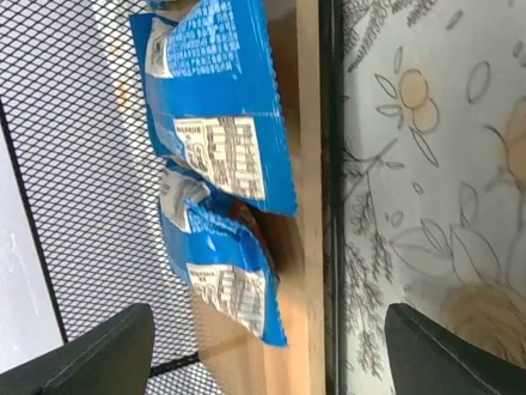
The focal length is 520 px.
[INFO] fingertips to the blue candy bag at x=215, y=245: 45 mm
